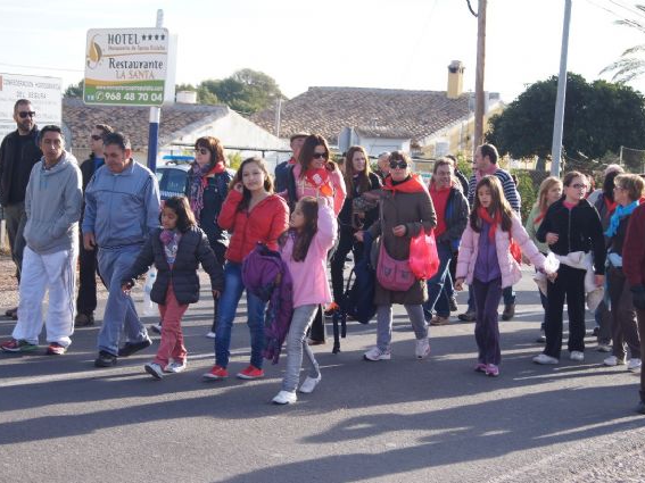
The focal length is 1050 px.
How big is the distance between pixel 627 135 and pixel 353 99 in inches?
991

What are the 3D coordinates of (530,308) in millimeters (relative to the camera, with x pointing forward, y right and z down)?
(13533, 2694, 869)

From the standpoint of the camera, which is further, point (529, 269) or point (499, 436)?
point (529, 269)

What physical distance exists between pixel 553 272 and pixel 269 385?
282 centimetres

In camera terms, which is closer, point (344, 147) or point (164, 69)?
point (164, 69)

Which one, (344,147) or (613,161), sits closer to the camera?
(344,147)

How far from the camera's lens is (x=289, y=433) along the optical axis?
6762mm

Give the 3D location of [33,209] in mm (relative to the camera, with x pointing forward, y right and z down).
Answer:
(9022, -2494, -275)

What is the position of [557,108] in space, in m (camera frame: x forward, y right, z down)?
(24.58, 5.54, -3.13)

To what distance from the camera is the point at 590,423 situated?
7.50 meters

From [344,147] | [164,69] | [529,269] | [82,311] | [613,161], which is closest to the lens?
[82,311]

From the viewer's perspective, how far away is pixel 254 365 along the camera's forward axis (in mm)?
8320

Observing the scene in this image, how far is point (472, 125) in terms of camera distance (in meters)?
57.8

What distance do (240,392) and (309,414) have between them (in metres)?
0.75

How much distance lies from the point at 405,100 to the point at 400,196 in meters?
55.4

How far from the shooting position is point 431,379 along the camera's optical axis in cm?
874

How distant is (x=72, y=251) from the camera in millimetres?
9093

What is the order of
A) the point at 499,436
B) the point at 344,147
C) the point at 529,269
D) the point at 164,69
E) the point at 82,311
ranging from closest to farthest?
the point at 499,436 < the point at 82,311 < the point at 164,69 < the point at 529,269 < the point at 344,147

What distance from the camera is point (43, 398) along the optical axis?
290 inches

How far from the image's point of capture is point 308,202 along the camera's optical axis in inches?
301

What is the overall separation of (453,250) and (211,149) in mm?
3192

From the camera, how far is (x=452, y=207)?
1137 centimetres

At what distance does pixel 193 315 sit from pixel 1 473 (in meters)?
6.02
